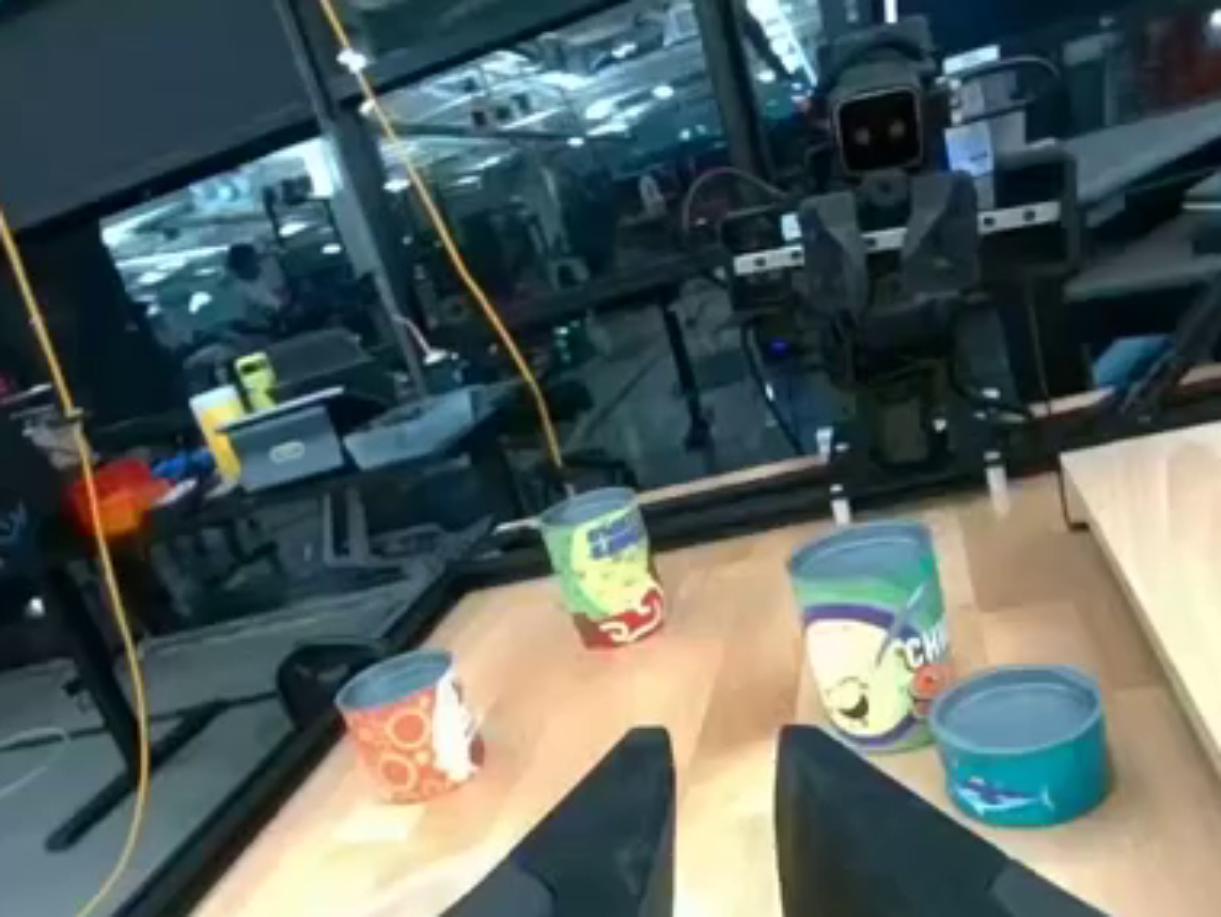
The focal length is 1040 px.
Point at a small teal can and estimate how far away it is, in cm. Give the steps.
Pixel: (1020, 716)
Edges: (937, 747), (1104, 747)
Span in the image = 1104 - 937 = 167 px
Real span: about 5.8 cm
Distance = focal length * real span / span in the image = 1040 * 5.8 / 167 = 36.1 cm
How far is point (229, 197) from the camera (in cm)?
339.1
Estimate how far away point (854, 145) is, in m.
0.558
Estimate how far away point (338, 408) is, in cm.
209.1
